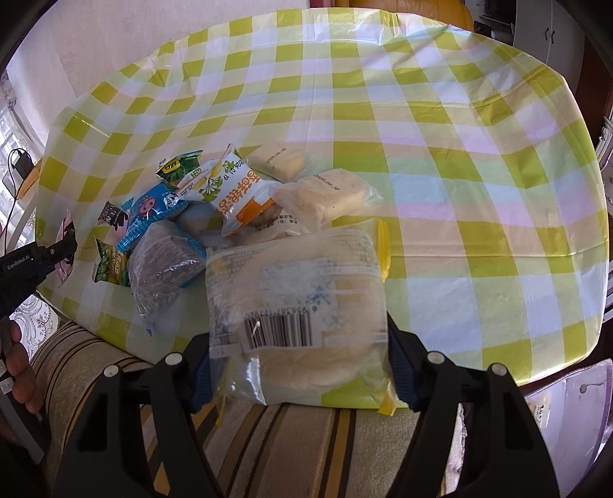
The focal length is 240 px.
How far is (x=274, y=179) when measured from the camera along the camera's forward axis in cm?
21.8

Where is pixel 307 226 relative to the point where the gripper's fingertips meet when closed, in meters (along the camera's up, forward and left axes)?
(0.055, 0.036, 0.000)

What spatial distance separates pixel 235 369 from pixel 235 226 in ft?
0.356

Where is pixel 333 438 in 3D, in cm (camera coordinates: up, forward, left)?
(-10.4, 10.1, -1.5)

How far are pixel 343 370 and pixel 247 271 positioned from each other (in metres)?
0.055

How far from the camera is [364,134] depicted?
251mm

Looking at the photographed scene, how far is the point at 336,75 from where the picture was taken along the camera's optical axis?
1.097 ft

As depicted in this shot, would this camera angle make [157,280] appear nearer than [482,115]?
Yes

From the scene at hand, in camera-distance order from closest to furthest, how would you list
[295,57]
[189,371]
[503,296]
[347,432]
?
[189,371] < [347,432] < [503,296] < [295,57]

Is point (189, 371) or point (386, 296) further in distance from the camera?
point (386, 296)

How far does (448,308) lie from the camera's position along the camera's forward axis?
141 mm

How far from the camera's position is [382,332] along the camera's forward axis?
8.2 centimetres

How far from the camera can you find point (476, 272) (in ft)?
0.494

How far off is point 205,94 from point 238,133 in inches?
8.44

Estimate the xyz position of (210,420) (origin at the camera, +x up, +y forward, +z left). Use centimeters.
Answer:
(-10.0, 10.6, 5.6)

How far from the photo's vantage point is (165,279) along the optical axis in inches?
5.76

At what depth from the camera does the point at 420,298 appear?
14.8 centimetres

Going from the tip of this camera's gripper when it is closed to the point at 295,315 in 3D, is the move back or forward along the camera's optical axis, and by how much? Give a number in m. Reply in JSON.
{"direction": "back", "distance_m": 0.046}

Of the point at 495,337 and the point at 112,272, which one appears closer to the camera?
the point at 495,337

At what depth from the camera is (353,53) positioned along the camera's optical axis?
0.340 metres

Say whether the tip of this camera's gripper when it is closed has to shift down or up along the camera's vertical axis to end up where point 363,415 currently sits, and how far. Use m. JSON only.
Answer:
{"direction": "down", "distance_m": 0.064}

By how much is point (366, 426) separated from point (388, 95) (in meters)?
0.398

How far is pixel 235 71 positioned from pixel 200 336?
50.8 cm

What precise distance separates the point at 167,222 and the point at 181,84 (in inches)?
17.47

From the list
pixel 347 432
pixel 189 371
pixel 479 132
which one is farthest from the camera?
pixel 479 132

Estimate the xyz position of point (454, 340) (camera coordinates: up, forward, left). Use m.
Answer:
(-0.060, 0.129, -0.101)

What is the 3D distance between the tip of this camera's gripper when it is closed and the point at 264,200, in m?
0.090
